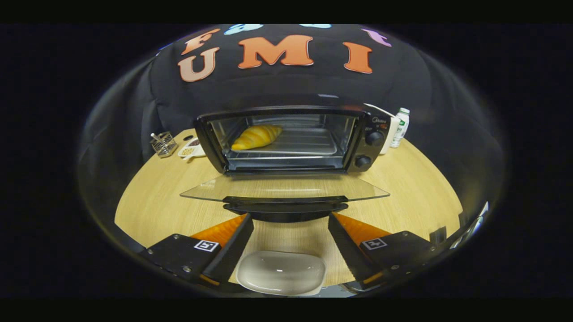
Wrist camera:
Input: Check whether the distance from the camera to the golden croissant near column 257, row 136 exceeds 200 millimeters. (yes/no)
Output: yes
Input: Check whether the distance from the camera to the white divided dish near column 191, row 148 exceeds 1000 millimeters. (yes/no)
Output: no
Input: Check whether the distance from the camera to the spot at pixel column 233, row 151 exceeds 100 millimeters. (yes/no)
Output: yes
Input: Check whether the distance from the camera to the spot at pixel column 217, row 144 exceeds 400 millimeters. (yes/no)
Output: no
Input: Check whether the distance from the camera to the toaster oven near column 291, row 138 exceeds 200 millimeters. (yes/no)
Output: yes
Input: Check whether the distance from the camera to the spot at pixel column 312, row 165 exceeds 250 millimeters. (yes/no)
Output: yes
